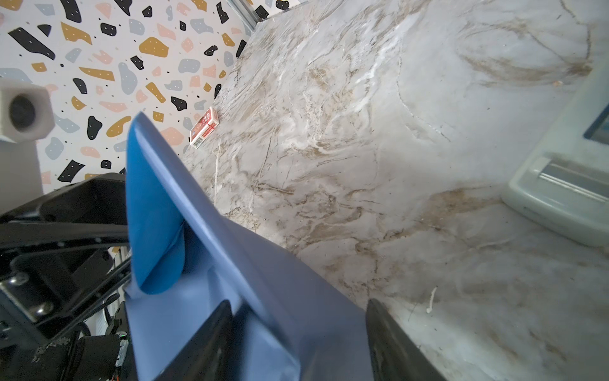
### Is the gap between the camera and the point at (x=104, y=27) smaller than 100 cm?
yes

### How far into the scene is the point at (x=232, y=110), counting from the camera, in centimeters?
49.7 cm

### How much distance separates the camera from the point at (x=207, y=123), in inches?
20.0 in

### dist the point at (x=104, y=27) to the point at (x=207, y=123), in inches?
11.4 in

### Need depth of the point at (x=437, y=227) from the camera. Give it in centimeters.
17.4 cm

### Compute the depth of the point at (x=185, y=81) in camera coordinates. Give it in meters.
0.601 m

